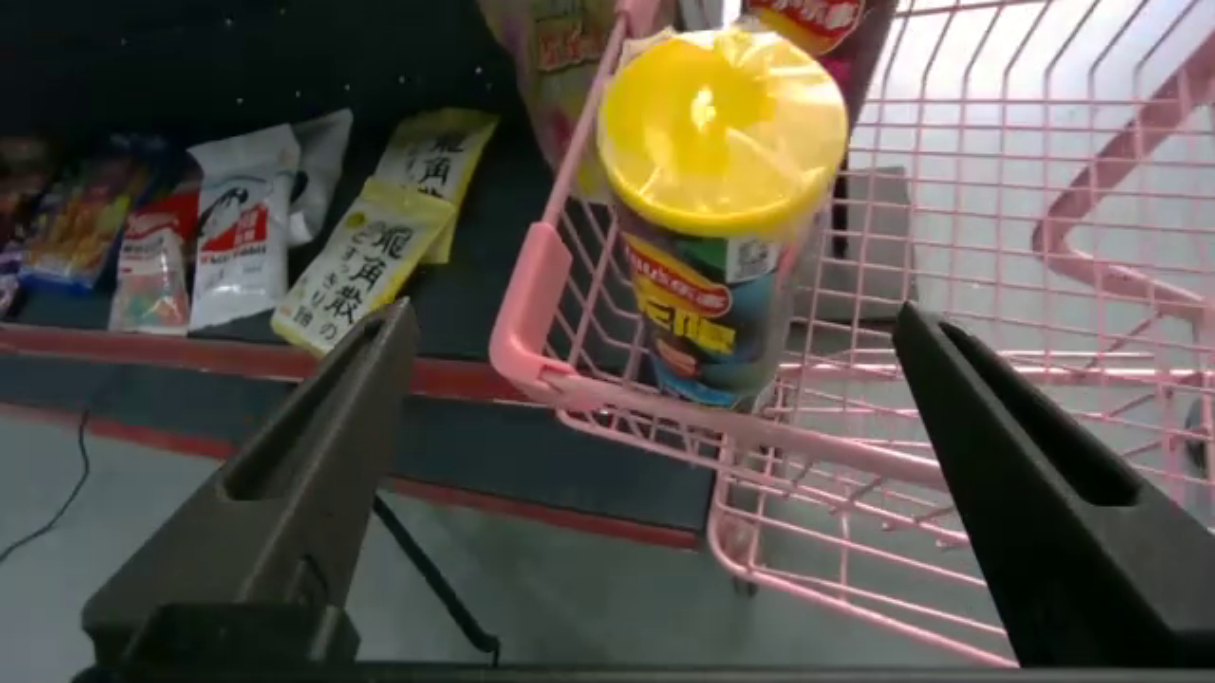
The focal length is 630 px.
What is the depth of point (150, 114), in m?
0.819
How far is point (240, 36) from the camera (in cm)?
65.7
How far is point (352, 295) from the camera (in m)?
0.588
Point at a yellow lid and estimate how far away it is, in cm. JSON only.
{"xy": [724, 116], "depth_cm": 17.0}
